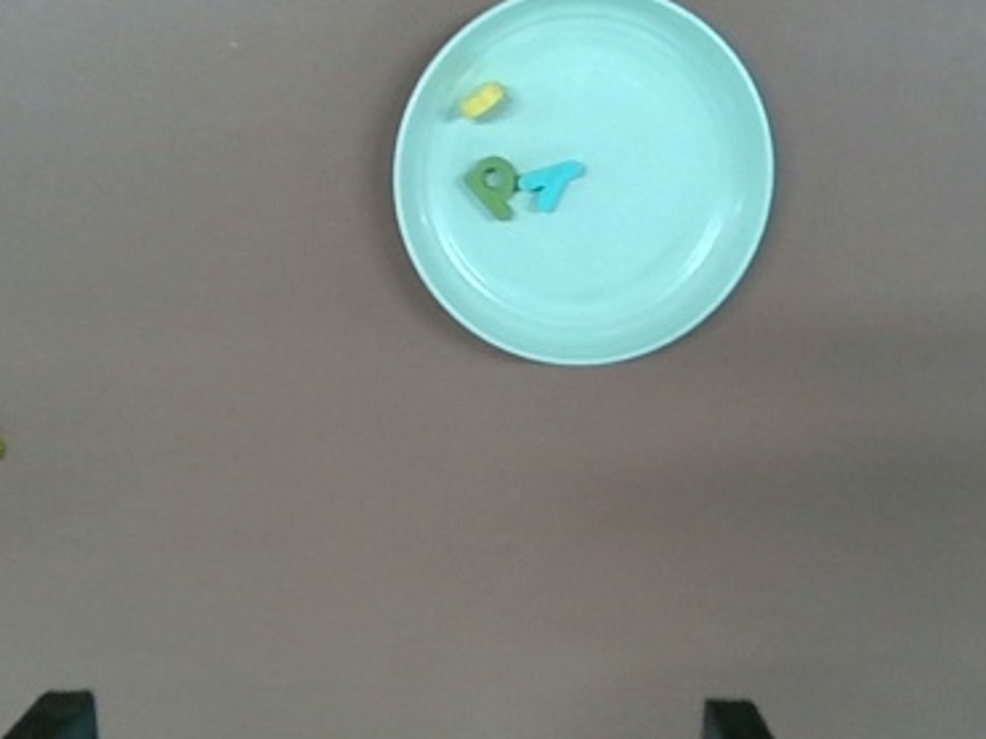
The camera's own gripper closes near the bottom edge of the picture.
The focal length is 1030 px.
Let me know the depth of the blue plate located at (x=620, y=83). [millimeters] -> 544 millimeters
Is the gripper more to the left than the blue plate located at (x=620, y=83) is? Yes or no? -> Yes
